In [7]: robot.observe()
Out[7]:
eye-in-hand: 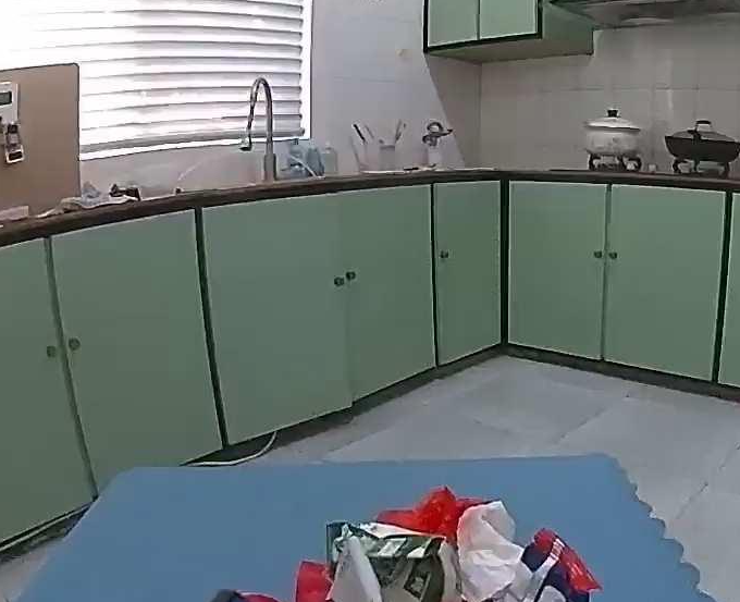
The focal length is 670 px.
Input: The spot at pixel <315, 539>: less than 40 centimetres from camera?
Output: No
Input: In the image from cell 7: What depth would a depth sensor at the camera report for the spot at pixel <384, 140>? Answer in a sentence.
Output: The spot at pixel <384, 140> lies at roughly 289 centimetres from the camera.
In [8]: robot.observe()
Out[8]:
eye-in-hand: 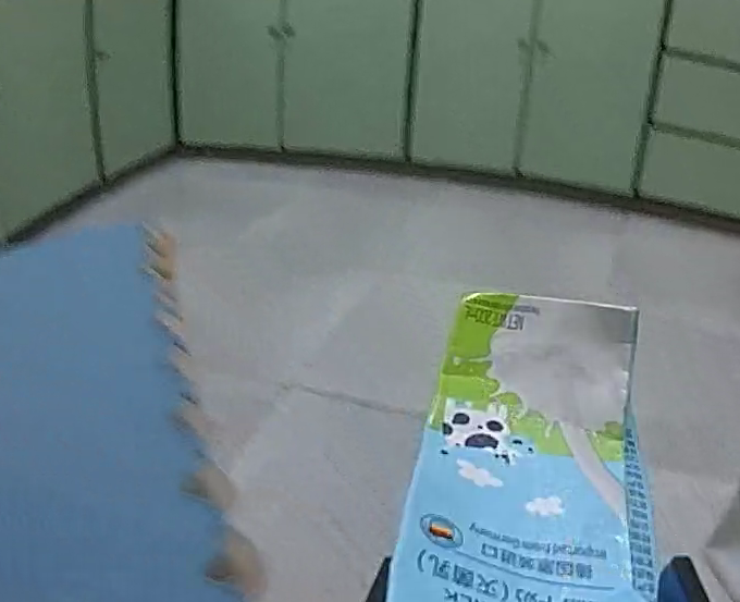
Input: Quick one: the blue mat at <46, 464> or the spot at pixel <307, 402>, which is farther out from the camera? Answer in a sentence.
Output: Comparing the spot at pixel <307, 402> with the blue mat at <46, 464>, the object at greater depth is the spot at pixel <307, 402>.
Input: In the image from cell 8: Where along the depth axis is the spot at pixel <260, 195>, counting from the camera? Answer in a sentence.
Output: From the lens, the spot at pixel <260, 195> is about 207 centimetres away.
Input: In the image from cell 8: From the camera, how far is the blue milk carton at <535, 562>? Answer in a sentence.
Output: The camera is separated from the blue milk carton at <535, 562> by 10 centimetres.
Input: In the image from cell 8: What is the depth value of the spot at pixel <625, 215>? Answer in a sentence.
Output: From where the picture was taken, the spot at pixel <625, 215> is about 192 centimetres away.
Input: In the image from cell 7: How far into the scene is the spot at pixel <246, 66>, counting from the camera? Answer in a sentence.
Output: The spot at pixel <246, 66> is at a depth of 241 centimetres.
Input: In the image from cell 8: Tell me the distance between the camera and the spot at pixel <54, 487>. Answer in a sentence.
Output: The spot at pixel <54, 487> is at a depth of 22 centimetres.
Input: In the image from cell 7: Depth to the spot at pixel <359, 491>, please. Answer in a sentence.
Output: The camera is separated from the spot at pixel <359, 491> by 63 centimetres.
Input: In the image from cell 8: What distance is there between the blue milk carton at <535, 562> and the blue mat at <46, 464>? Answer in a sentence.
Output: Going straight from the blue milk carton at <535, 562> to the blue mat at <46, 464> covers 20 centimetres.
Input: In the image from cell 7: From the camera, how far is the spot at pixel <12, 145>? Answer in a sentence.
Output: The depth of the spot at pixel <12, 145> is 158 centimetres.
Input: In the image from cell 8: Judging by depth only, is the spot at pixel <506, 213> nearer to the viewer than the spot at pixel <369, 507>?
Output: No
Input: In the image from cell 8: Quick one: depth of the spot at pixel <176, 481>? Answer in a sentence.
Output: The estimated depth of the spot at pixel <176, 481> from the camera is 21 centimetres.
